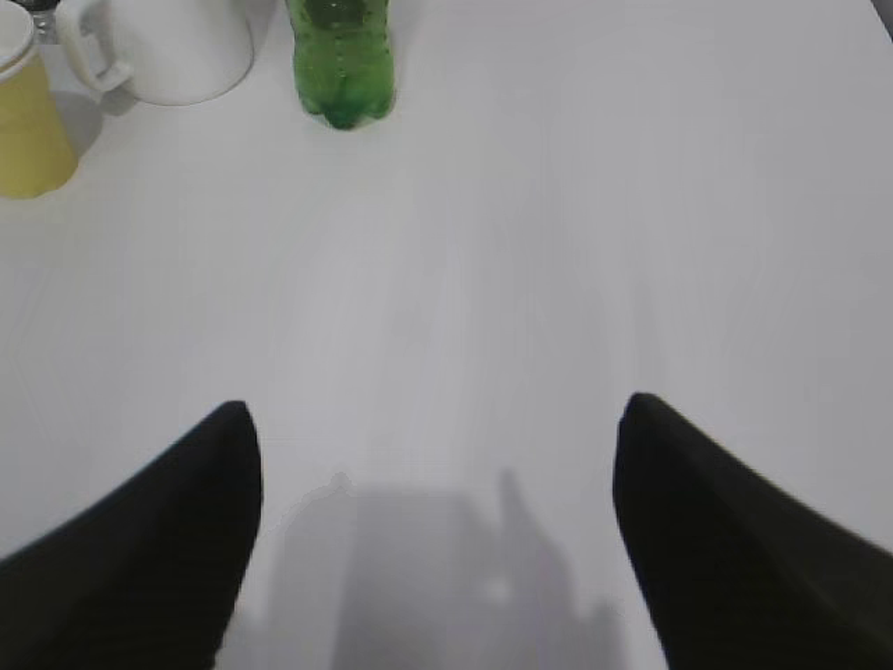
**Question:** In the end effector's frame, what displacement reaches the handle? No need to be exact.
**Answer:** 172 millimetres left, 55 millimetres up, 260 millimetres forward

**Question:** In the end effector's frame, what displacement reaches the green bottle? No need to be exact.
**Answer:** 46 millimetres left, 51 millimetres up, 278 millimetres forward

